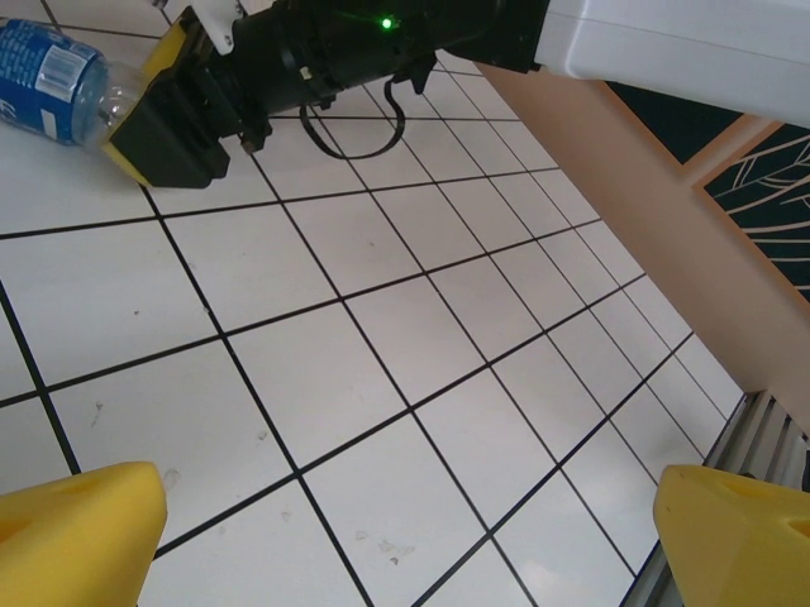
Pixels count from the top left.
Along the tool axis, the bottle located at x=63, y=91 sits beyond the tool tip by 9.8 in.
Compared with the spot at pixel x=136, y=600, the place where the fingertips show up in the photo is higher.
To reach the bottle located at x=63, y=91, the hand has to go left.
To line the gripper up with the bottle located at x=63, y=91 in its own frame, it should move 8.0 in to the left and 2.2 in up.
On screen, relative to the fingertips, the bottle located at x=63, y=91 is higher.
